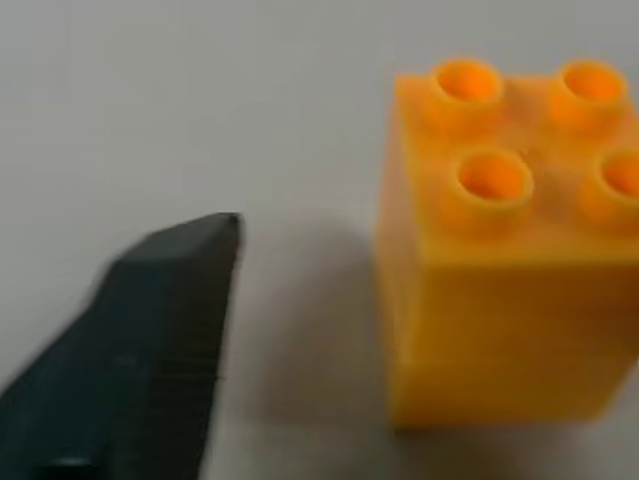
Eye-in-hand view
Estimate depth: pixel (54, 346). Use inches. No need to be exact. 3 in
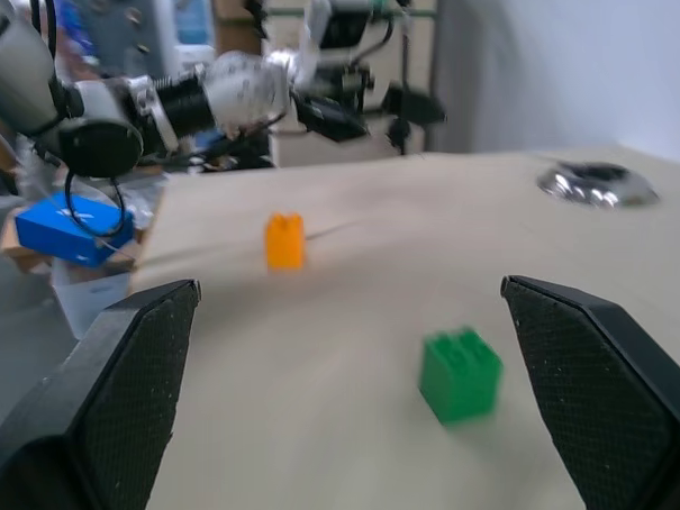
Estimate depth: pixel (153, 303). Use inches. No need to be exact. 3 in
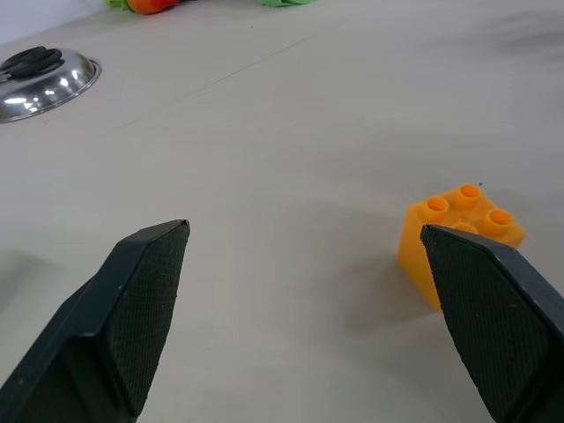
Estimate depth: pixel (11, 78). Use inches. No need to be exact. 15 in
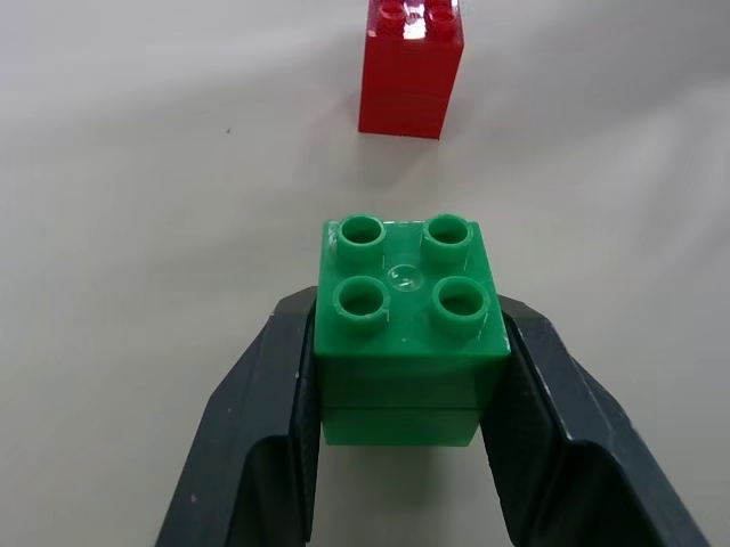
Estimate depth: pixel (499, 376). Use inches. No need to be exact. 3 in
